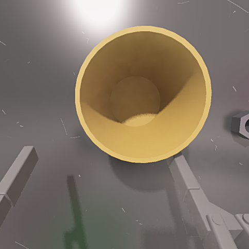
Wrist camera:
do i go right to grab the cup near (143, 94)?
yes
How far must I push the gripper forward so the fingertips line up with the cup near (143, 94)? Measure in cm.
about 6.5 cm
